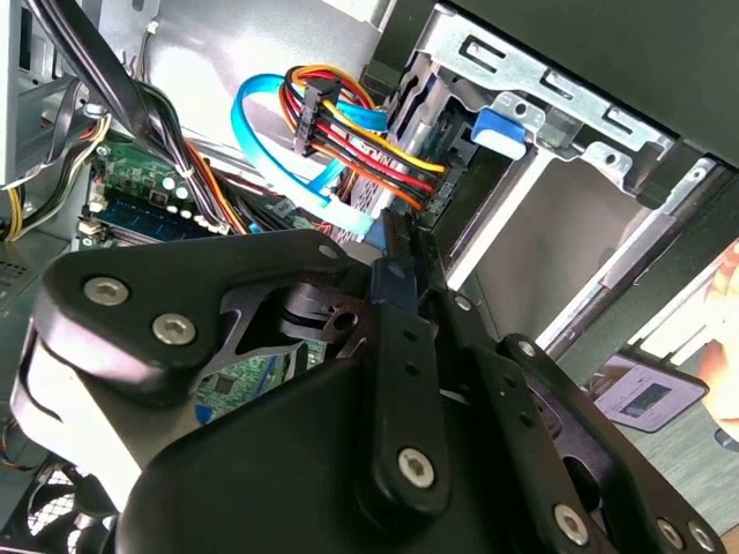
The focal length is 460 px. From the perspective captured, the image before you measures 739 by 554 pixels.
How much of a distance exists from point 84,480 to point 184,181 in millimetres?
232

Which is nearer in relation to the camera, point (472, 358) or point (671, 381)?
point (472, 358)

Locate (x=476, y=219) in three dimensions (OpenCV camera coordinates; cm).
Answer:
(3.9, -1.9, 16.4)

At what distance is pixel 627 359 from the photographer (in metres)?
0.41

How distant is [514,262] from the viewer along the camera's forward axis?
0.26 m

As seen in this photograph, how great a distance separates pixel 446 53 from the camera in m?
0.12

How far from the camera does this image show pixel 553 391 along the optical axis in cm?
10.5

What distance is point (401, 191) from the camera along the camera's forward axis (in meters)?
0.15

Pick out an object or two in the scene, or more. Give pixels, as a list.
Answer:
- cage wall (543,104)

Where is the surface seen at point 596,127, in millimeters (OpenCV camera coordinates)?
(65, -42, 130)

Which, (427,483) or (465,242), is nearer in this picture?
(427,483)

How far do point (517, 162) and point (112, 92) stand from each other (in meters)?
0.15

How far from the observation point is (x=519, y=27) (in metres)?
0.11

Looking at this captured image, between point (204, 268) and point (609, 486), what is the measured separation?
0.09 metres

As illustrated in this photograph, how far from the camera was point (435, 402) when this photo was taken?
0.08m

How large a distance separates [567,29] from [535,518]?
0.11m

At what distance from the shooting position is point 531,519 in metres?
0.07

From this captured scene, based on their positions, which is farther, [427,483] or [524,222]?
[524,222]
